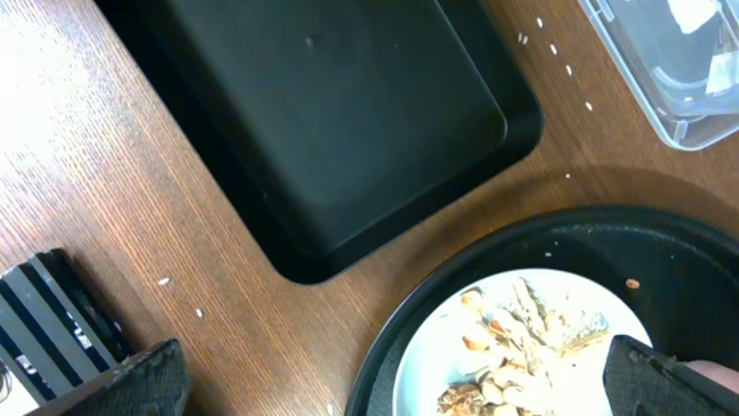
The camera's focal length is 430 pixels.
| distance from fingertips to the shallow black tray @ x=719, y=307 (millimetres) | 327 |
